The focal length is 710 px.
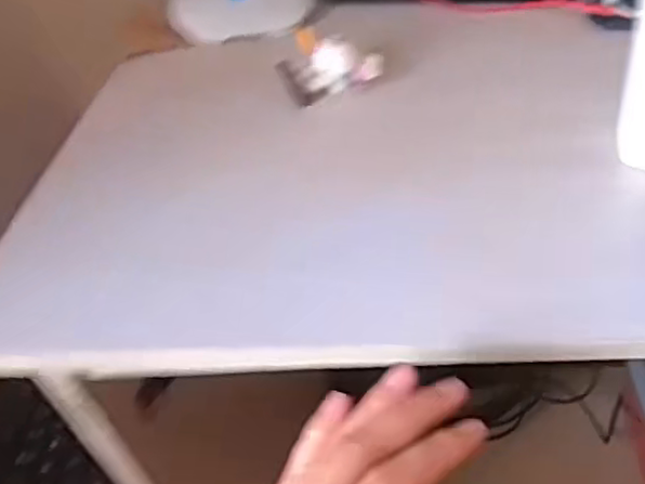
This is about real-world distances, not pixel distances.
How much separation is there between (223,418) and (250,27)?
29.4 centimetres

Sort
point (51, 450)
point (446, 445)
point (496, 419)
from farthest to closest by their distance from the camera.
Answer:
point (496, 419), point (51, 450), point (446, 445)

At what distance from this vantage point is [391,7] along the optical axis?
1.909 feet

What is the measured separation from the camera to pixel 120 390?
0.53 metres

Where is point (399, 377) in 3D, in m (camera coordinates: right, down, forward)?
(0.035, 0.059, 0.317)

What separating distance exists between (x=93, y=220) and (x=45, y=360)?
8.2cm

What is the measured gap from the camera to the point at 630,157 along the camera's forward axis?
406 millimetres

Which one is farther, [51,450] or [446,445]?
[51,450]

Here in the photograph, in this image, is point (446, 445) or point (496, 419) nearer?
point (446, 445)

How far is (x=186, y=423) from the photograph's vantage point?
552mm

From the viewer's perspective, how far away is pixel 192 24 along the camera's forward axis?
1.916 feet

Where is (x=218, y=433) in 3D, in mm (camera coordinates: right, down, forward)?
(-67, 136, 560)

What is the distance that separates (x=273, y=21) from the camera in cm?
57.3

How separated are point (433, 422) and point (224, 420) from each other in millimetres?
289

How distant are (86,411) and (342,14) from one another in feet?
1.08

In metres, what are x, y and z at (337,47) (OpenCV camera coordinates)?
(0.012, -0.132, 0.490)

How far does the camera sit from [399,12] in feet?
1.89

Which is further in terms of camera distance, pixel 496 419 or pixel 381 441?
pixel 496 419

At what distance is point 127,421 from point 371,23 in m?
0.34

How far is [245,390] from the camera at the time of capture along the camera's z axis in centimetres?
55.8

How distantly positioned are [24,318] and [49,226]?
5.1 centimetres

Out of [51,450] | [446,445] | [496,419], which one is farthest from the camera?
[496,419]

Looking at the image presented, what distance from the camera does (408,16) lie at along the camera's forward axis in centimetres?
57.3
